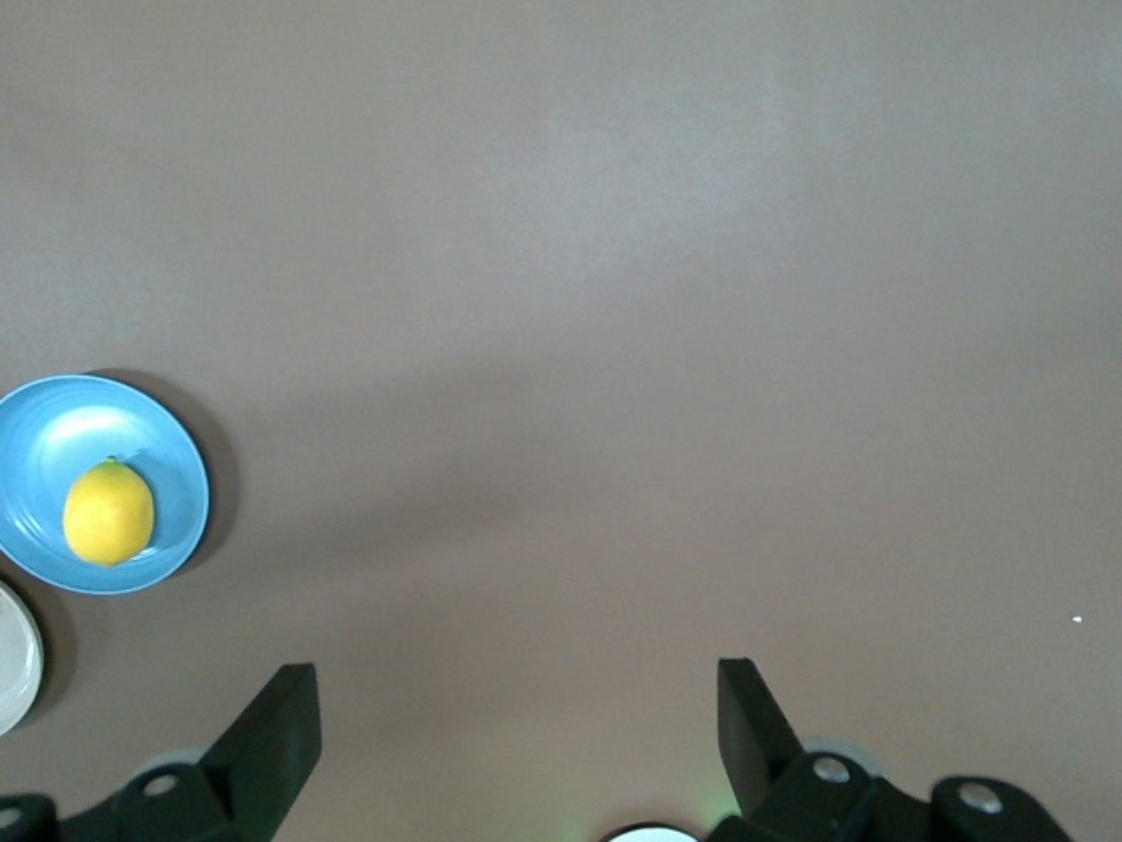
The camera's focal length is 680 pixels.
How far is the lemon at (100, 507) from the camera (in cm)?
54.1
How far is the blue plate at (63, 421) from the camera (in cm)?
61.7
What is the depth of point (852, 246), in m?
0.579
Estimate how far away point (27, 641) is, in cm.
61.8
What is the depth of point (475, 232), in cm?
56.8
